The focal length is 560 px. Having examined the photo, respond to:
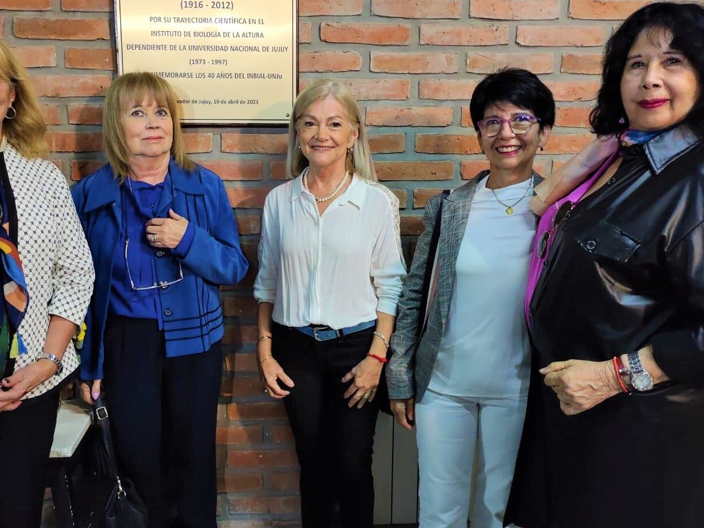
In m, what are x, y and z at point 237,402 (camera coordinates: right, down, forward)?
(-0.43, 0.52, 2.07)

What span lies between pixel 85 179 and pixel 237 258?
0.53 meters

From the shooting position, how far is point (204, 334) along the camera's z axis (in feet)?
5.55

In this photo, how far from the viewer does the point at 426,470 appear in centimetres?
166

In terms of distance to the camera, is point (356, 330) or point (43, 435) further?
point (356, 330)

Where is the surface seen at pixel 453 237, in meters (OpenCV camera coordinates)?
(0.28, -0.07, 1.56)

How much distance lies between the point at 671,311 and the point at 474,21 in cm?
119

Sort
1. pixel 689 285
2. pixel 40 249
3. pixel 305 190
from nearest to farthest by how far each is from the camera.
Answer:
pixel 689 285
pixel 40 249
pixel 305 190

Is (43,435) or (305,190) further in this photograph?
(305,190)

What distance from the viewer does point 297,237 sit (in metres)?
1.66

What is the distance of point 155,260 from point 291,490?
1106mm

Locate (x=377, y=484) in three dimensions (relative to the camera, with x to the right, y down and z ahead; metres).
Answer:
(0.09, 0.83, 2.15)

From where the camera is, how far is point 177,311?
1.64 m

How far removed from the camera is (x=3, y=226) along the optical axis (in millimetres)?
1315

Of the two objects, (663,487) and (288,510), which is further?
(288,510)

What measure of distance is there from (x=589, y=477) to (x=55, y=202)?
1.48m

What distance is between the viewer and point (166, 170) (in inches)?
66.1

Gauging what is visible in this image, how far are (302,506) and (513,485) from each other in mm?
688

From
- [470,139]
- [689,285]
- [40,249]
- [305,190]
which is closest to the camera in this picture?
[689,285]

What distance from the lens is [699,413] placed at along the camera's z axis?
1227 mm

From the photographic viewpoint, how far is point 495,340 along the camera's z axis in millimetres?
1538

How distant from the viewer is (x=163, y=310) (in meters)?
1.63

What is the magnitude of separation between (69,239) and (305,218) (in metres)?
0.67
